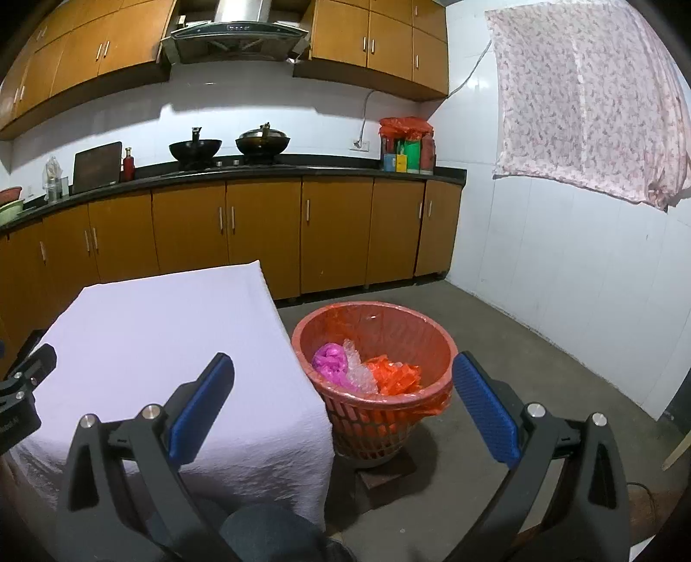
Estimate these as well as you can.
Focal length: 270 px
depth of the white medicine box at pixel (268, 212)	not in the image
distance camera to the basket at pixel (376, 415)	321 mm
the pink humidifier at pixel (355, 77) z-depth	no pink humidifier in view
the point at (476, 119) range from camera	1419 mm
